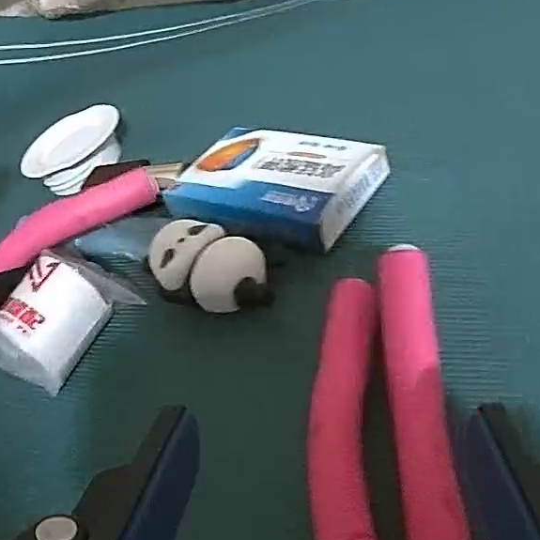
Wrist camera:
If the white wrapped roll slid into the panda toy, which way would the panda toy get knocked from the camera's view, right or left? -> right
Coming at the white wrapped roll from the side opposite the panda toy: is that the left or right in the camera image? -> left
